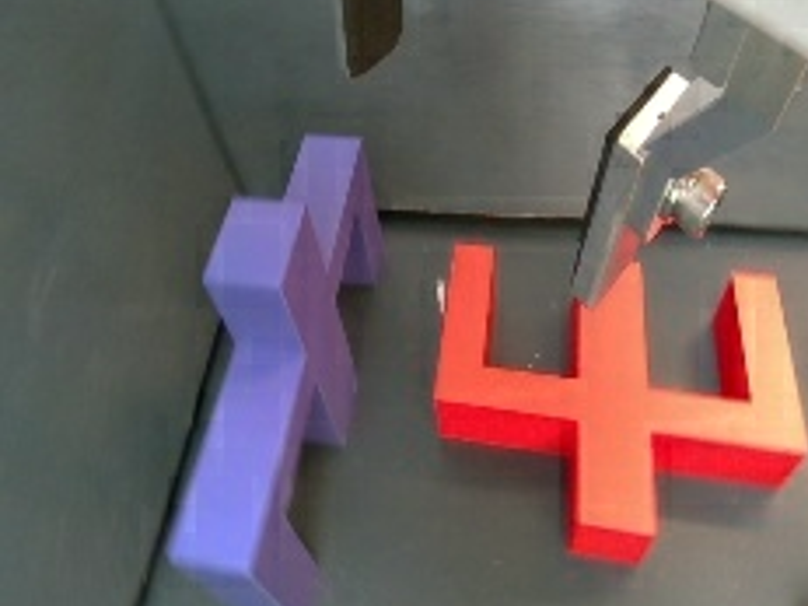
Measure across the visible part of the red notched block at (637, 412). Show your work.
True span ≈ 15.5 cm
Opposite edges: (435, 392), (804, 430)
Span in the image = sqrt((804 - 435)^2 + (430 - 392)^2) = 371 px
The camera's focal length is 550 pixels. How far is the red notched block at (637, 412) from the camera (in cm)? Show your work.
Distance = focal length * true span / span in the image = 550 * 15.5 / 371 = 23.0 cm
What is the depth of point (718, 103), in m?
0.09
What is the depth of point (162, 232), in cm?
29.0
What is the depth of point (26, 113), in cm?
25.8
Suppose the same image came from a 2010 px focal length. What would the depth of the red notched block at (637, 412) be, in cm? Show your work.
Distance = focal length * true span / span in the image = 2010 * 15.5 / 371 = 84.0 cm
